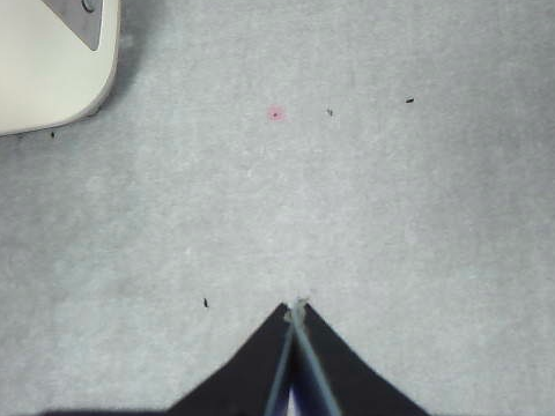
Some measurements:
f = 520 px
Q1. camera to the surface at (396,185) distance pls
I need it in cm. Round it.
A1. 33 cm

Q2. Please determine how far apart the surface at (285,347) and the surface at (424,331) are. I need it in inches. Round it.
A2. 9 in

